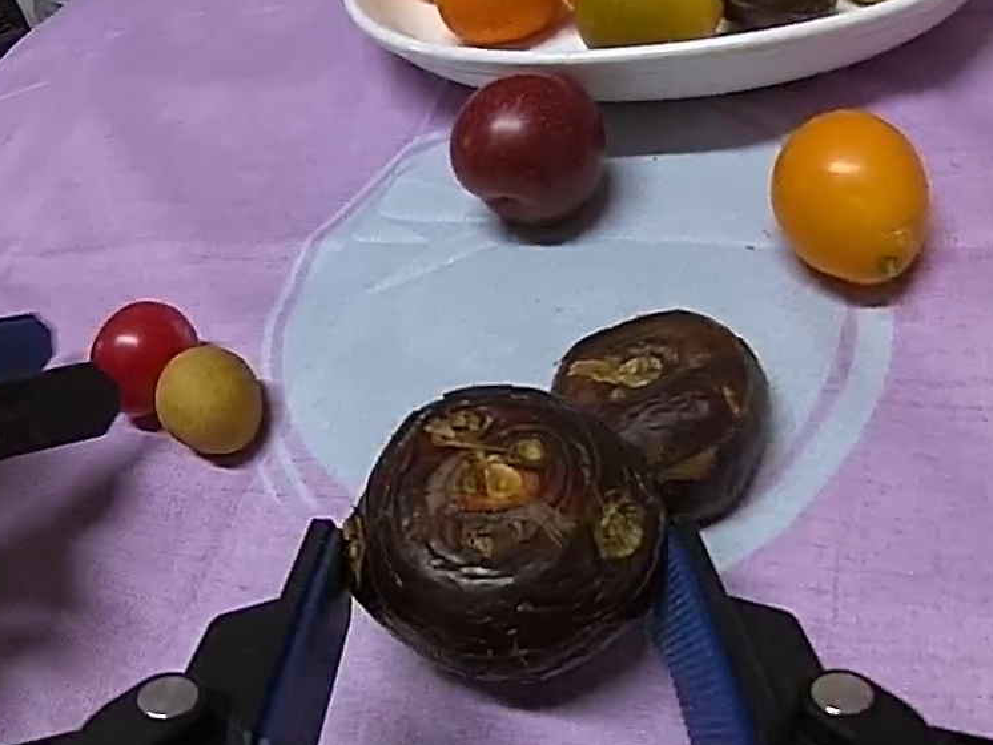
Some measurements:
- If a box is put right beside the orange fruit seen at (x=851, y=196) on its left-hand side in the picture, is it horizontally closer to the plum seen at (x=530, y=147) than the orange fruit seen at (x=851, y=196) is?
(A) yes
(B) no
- A
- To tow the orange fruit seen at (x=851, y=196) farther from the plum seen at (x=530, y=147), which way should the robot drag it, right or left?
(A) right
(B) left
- A
